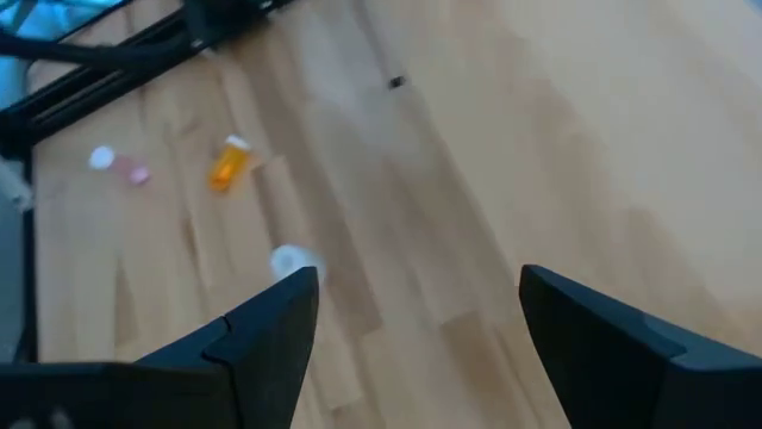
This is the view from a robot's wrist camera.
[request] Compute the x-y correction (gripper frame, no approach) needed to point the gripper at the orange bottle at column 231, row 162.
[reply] left: 195 mm, then down: 46 mm
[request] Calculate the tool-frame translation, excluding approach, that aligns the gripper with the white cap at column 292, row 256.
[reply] left: 96 mm, then down: 99 mm
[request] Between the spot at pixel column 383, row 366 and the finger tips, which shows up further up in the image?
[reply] the finger tips
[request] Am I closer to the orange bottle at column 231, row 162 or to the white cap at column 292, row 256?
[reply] white cap
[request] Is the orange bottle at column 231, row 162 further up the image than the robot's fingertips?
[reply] yes
